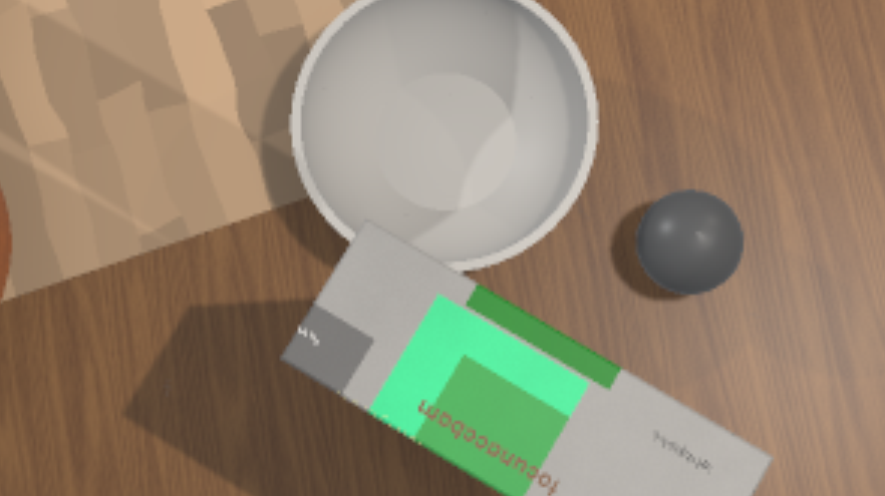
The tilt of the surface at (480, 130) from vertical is 90 degrees.
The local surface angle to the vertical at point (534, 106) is 51 degrees.
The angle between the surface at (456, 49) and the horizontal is 38 degrees.
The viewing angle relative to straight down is 8 degrees.
